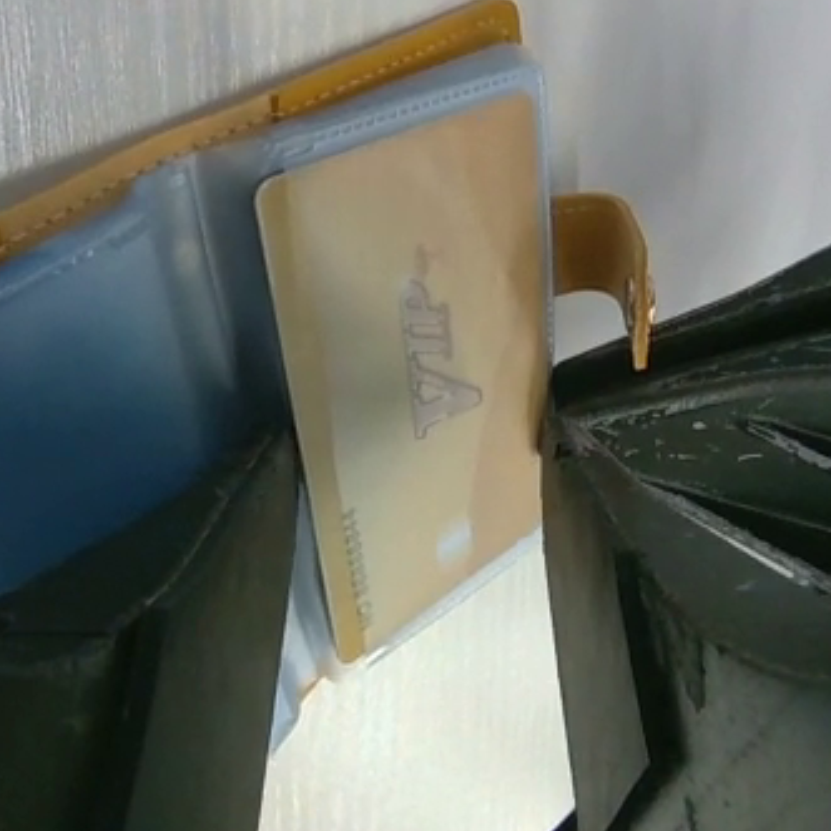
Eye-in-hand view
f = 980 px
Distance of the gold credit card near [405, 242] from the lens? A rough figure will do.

Roughly 15 cm.

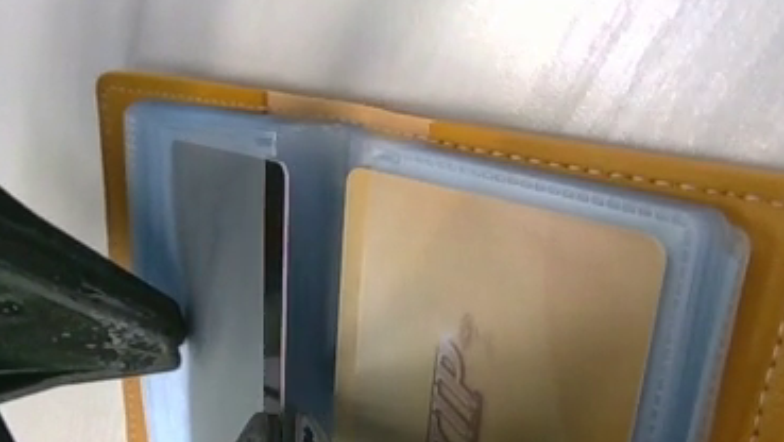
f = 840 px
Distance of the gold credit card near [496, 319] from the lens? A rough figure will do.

Roughly 12 cm.

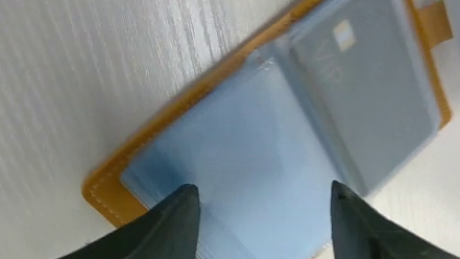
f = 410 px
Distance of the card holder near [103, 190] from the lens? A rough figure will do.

Roughly 15 cm.

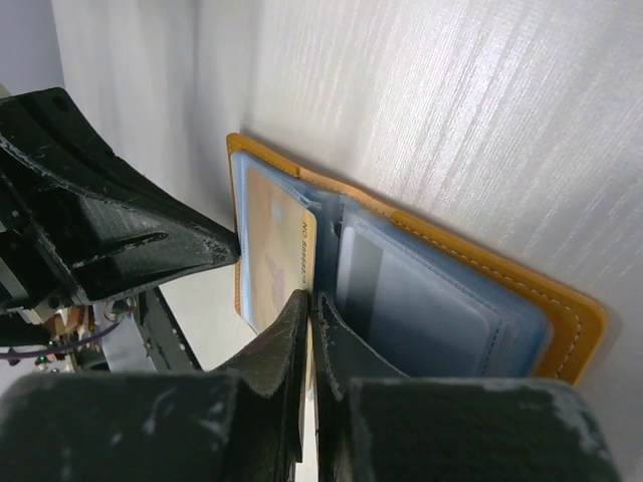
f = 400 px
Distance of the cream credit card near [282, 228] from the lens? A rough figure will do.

Roughly 15 cm.

